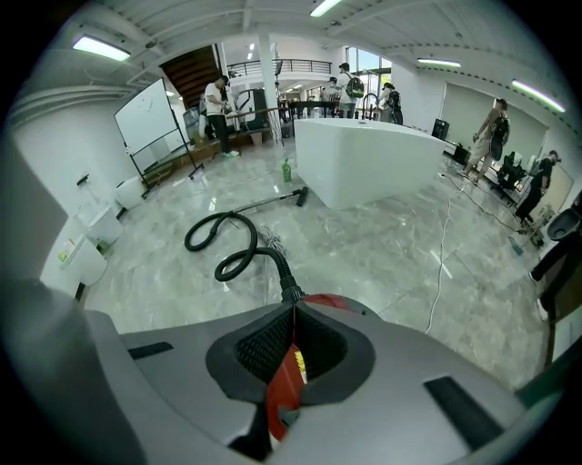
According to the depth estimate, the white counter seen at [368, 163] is 0.777m from the camera.
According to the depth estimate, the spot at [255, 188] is 1.369m from the camera.
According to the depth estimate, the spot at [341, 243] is 0.810m from the camera.
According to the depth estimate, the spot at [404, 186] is 1.057m from the camera.
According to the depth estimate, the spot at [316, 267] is 0.724m from the camera.
